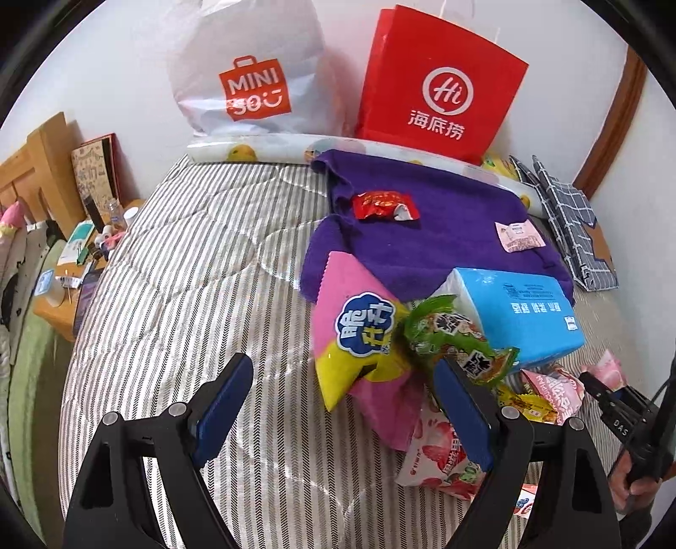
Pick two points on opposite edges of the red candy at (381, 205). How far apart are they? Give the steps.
True size ≈ 7.1 cm
Opposite edges: (352, 205), (415, 205)
Size in the image = 415 − 352 = 63 px
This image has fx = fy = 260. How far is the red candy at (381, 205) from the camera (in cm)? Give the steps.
Depth = focal length × true size ÷ size in the image = 260 × 7.1 ÷ 63 = 29.3 cm
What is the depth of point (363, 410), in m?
0.14
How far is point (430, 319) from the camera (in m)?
0.15
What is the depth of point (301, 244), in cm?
25.4
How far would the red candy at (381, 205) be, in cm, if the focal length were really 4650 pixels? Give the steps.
Depth = focal length × true size ÷ size in the image = 4650 × 7.1 ÷ 63 = 524.0 cm
